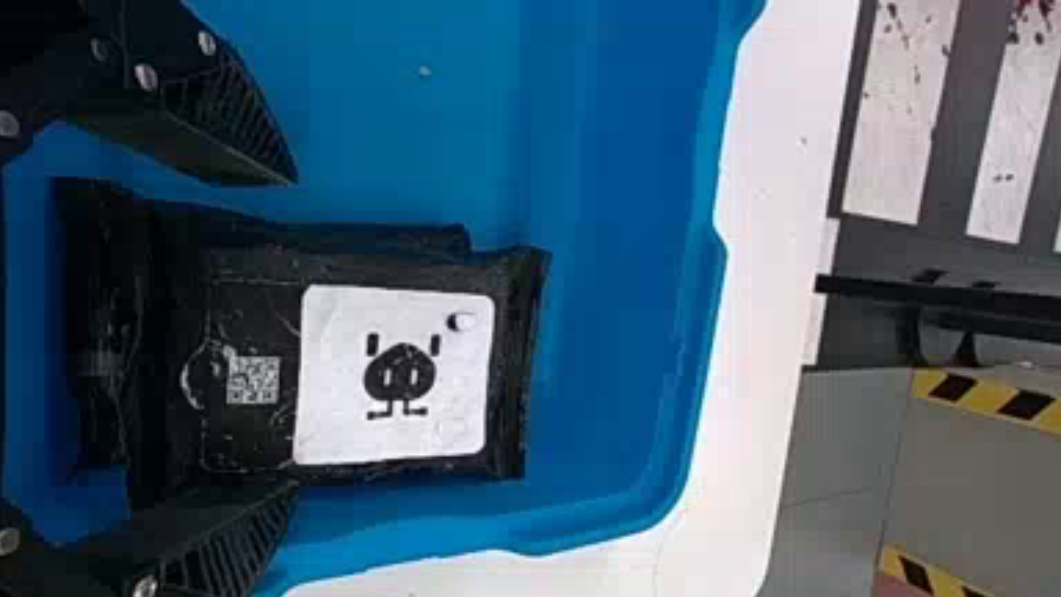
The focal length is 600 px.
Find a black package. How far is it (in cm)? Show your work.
Position in the image: (402, 310)
Edges: (69, 338), (525, 389)
Size in pixels = √((525 - 69)² + (389 - 338)²) = 459 px
True size ≈ 15.3 cm
Distance from the camera = focal length · true size / size in pixels = 600 · 15.3 / 459 = 20.0 cm
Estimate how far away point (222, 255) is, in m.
0.17
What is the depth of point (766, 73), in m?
0.34
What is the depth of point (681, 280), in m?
0.24
